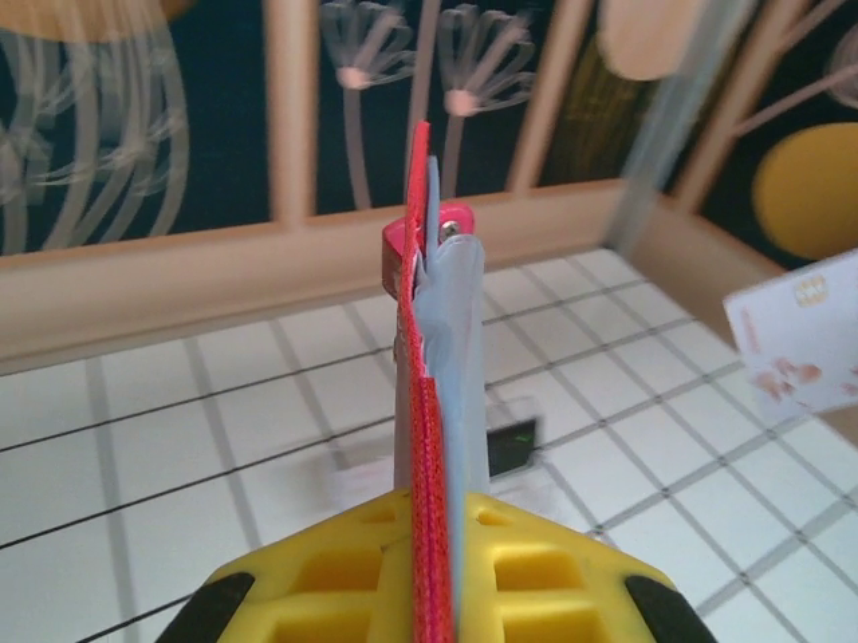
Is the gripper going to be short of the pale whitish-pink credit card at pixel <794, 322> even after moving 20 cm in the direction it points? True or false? False.
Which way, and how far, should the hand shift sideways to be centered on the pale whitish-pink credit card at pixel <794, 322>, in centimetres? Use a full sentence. The TCP must translate sideways to align with the pale whitish-pink credit card at pixel <794, 322>, by 13.4 cm right.
